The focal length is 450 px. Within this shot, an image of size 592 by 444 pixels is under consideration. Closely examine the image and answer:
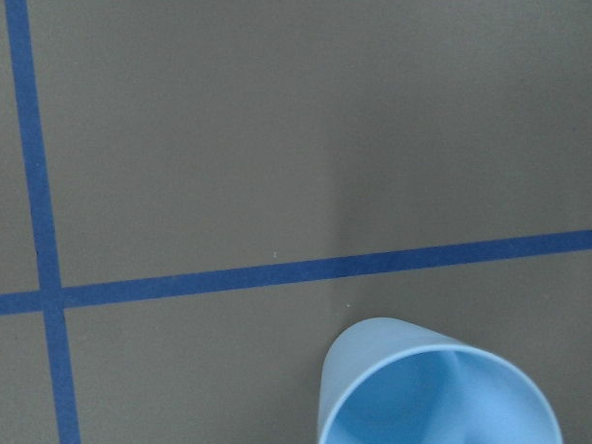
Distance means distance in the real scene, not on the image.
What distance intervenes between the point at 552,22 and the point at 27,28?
0.832ft

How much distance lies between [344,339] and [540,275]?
4.16 inches

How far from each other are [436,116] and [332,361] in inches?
5.00

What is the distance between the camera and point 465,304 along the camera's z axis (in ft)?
0.730

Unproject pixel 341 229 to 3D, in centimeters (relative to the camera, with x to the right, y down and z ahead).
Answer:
(2.2, 0.4, 21.8)

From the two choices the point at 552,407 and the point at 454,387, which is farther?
the point at 552,407

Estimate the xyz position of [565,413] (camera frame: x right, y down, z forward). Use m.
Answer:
(0.138, 0.099, 0.227)

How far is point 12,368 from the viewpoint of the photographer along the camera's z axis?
0.700 feet

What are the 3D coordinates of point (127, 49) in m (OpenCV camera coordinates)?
(-0.080, -0.082, 0.212)

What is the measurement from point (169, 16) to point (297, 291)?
5.72 inches

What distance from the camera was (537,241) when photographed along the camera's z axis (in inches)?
8.78

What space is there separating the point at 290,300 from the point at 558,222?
140 mm

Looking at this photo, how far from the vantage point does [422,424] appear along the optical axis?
0.211 meters

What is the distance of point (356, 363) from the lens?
17.5 centimetres

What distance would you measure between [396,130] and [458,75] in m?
0.041

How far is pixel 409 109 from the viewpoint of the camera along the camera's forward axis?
21.8cm

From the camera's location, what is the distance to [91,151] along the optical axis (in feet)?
0.696

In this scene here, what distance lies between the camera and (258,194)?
216 mm

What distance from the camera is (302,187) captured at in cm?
21.7
